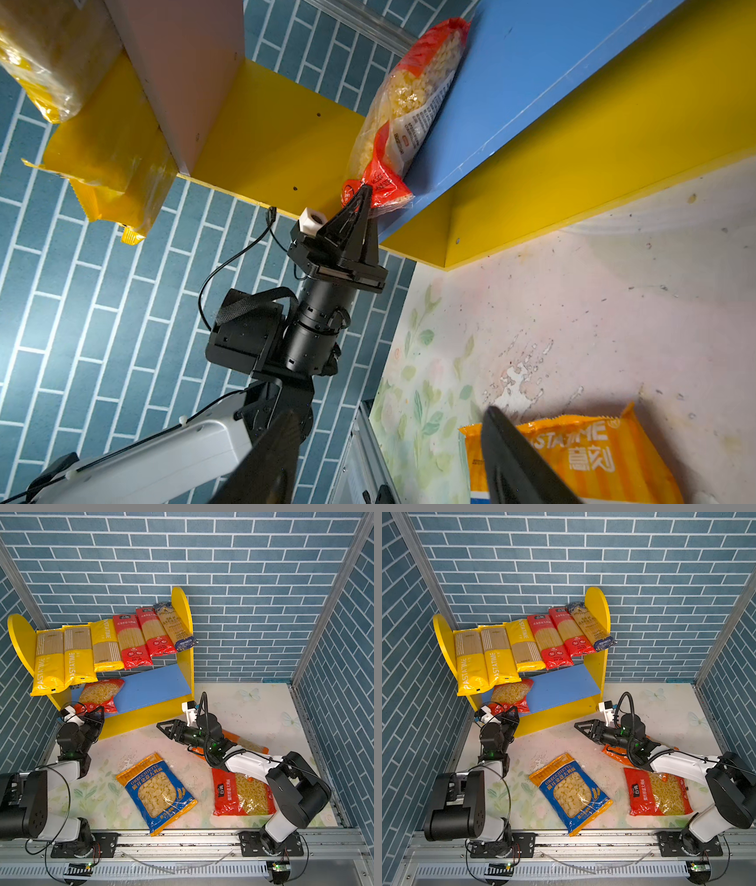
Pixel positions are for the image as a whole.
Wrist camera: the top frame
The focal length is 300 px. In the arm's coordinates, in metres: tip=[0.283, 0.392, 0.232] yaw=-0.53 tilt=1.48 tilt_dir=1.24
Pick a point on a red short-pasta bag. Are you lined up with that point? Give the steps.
Red short-pasta bag: at (407, 98)
Where the gripper would land, going straight down: (752, 501)
Offset right in the picture: about 0.031 m (measured parallel to the ground, though from here the point appears left of the landing spot)
Offset up in the picture: about 0.294 m
Picture right, in the arm's axes = (cos(yaw), sin(yaw)) = (cos(-0.53), sin(-0.53)) = (0.863, -0.506)
Picture up, in the arm's axes = (-sin(yaw), cos(yaw)) = (0.506, 0.863)
Move = offset right * picture right + offset up * picture up = 0.031 * (0.863, -0.506) + 0.294 * (0.506, 0.863) = (0.176, 0.238) m
Target = tip + move = (0.283, 0.392) + (0.176, 0.238) = (0.459, 0.630) m
Length of the move = sqrt(0.176^2 + 0.238^2) = 0.296 m
Lined up (within 0.02 m)? 0.296 >= 0.02, so no
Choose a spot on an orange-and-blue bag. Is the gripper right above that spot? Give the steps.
Orange-and-blue bag: at (584, 452)
Where the gripper would land, going straight down: (752, 501)
Offset right in the picture: about -0.055 m
Offset up in the picture: about 0.035 m
Picture right, in the arm's axes = (cos(yaw), sin(yaw)) = (cos(-0.53), sin(-0.53)) = (0.863, -0.506)
Picture up, in the arm's axes = (-sin(yaw), cos(yaw)) = (0.506, 0.863)
Move = offset right * picture right + offset up * picture up = -0.055 * (0.863, -0.506) + 0.035 * (0.506, 0.863) = (-0.030, 0.058) m
Target = tip + move = (0.283, 0.392) + (-0.030, 0.058) = (0.253, 0.450) m
Length of the move = sqrt((-0.030)^2 + 0.058^2) = 0.065 m
Lined up (within 0.02 m)? 0.065 >= 0.02, so no
